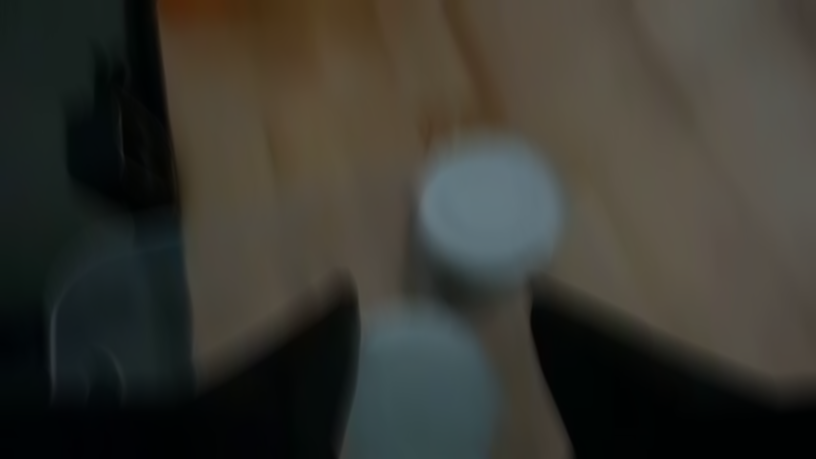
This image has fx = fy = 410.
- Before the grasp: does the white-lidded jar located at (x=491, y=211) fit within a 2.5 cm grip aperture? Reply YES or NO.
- NO.
